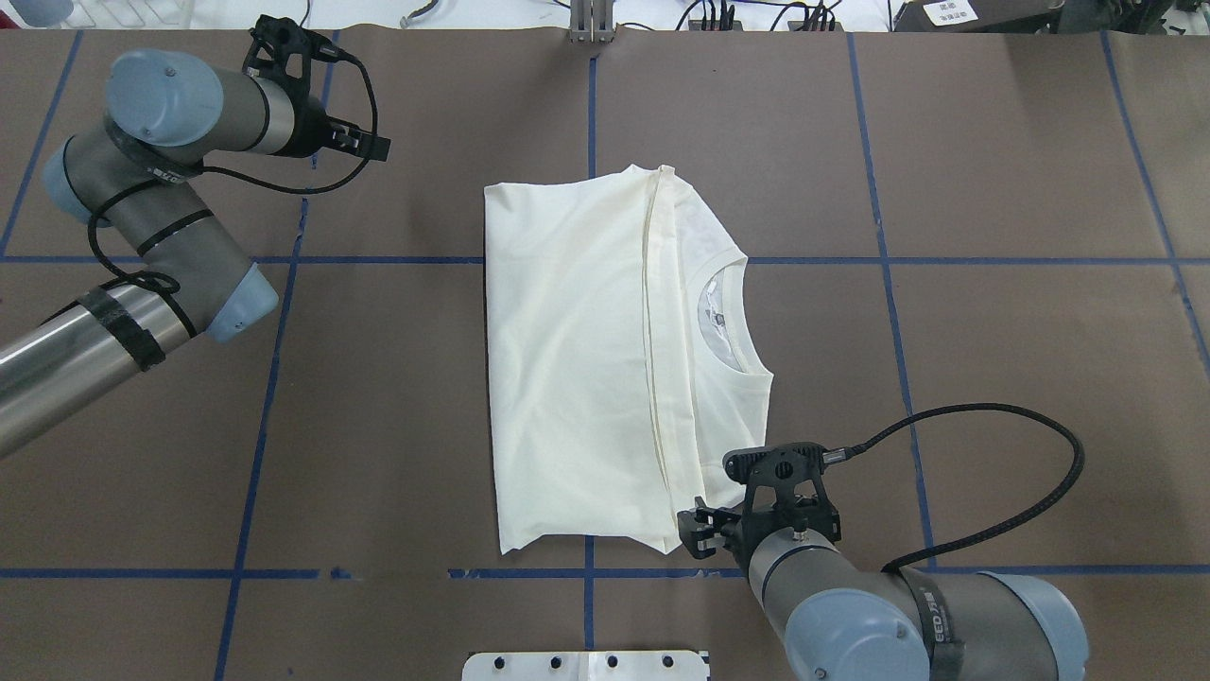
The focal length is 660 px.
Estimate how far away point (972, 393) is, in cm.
83.4
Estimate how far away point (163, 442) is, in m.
0.80
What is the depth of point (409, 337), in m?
0.86
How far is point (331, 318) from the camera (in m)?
0.86
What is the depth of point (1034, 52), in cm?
102.9
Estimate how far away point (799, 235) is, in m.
0.92
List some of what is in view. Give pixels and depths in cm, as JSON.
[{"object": "white wire rack", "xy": [85, 13], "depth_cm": 115.8}, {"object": "black cables bundle", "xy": [817, 16], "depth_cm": 112.4}, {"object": "grey metal clamp bracket", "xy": [591, 21], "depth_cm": 99.1}]
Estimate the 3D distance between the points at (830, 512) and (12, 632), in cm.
88.7
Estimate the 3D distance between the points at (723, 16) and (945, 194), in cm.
47.8
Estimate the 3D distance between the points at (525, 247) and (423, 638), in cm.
48.4
